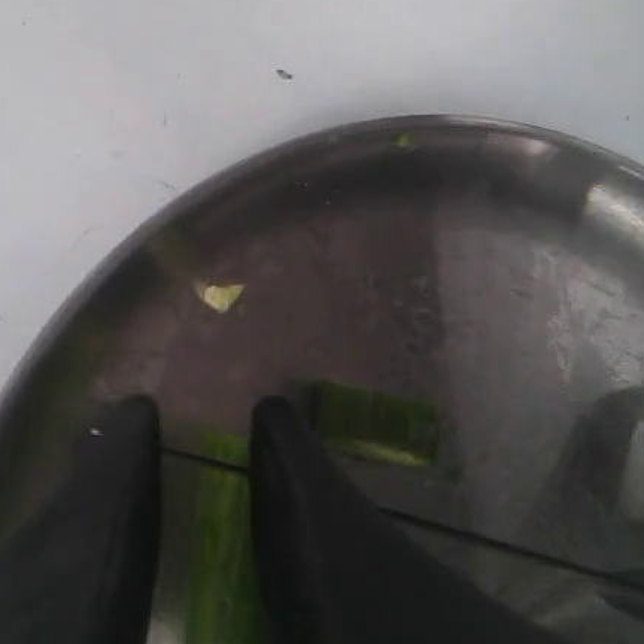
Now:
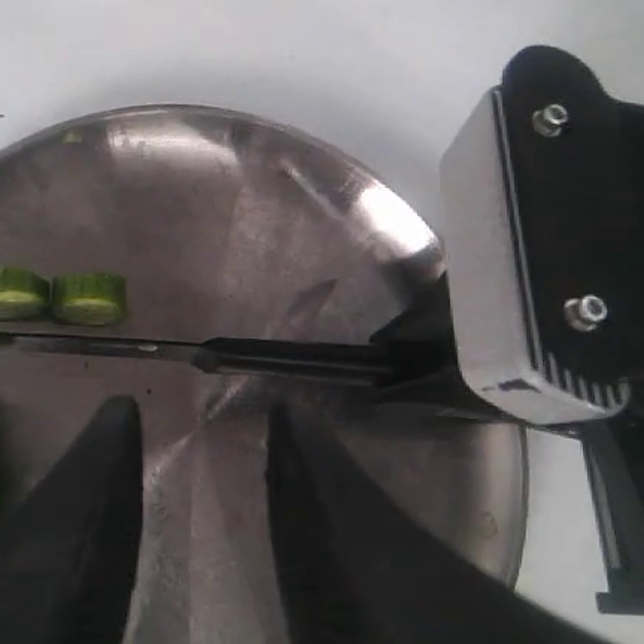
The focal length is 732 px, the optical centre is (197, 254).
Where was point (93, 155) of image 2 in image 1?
[418, 178]
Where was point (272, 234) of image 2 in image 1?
[636, 366]
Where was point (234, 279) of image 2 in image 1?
[571, 420]
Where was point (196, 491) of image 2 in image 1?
out of view
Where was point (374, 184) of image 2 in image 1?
out of view
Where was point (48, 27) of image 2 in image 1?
out of view
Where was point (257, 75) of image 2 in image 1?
out of view
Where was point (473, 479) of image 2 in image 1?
out of view
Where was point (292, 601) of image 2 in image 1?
on the gripper
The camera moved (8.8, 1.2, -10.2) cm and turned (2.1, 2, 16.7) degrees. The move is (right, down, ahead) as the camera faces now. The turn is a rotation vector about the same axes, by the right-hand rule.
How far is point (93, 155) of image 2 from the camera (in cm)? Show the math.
In image 1: (418, 178)
Lens distortion: small
Corrected for the turn = (418, 178) rotated by (-2.1, -2, -16.7) degrees = (363, 150)
Disparity in x = 363 - 93 = 270 px
Pixels from centre = 363 - 197 = 166 px
Depth = (focal length × move right - pixels from centre × move ahead) / disparity = (732 × 8.8 - 166 × (-10.2)) / 270 = (6441.6 - (-1693.2)) / 270 = 8134.8 / 270 = 30.1 cm
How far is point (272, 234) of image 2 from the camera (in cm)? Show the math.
In image 1: (636, 366)
Lens distortion: too large to triangulate
Depth ≈ 31.1 cm
